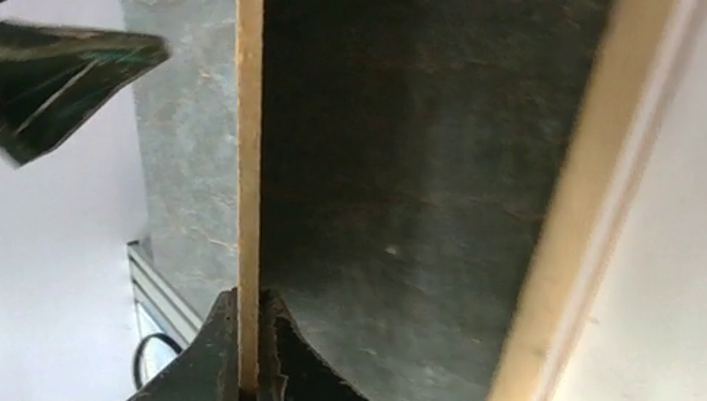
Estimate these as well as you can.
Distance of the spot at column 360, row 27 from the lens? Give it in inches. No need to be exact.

about 11 in

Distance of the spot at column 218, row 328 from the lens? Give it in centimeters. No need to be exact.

about 11 cm

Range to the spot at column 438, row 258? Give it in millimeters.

about 278 mm

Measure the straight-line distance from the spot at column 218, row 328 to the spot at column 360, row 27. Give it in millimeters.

about 204 mm

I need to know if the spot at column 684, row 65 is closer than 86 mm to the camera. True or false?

false

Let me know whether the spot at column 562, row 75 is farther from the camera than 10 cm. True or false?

true

